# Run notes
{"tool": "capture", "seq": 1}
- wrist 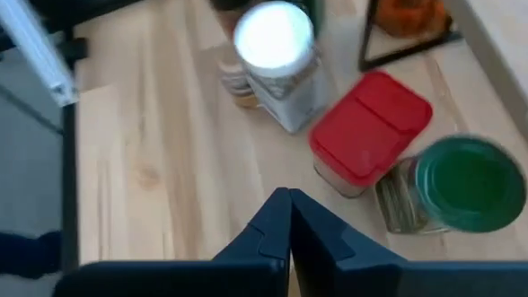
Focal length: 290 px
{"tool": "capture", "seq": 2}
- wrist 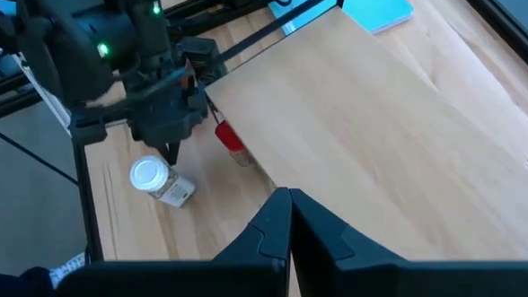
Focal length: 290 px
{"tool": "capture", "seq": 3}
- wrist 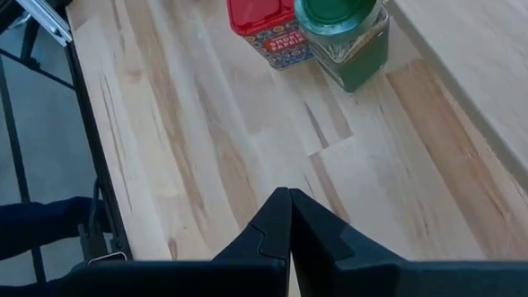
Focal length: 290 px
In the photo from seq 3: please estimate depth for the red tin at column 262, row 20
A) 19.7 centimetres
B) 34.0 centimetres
A)

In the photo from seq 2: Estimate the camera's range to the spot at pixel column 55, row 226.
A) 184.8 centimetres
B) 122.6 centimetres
B)

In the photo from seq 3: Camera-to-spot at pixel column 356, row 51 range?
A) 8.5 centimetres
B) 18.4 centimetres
B)

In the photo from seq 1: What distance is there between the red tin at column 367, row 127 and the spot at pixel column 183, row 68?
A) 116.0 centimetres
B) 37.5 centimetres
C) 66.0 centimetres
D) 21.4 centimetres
D)

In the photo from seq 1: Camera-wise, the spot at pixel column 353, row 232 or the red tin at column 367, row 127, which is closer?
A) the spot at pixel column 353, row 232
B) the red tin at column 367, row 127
A)

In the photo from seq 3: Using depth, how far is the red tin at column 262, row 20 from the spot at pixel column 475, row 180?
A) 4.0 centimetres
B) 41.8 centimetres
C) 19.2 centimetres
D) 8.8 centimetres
C)

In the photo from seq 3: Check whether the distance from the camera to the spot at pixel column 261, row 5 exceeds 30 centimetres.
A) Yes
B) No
B)

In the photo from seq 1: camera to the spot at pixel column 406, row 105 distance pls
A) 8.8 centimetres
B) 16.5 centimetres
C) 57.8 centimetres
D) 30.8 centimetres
B)

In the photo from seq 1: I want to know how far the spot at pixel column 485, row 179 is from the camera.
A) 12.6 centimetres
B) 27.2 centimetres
A)

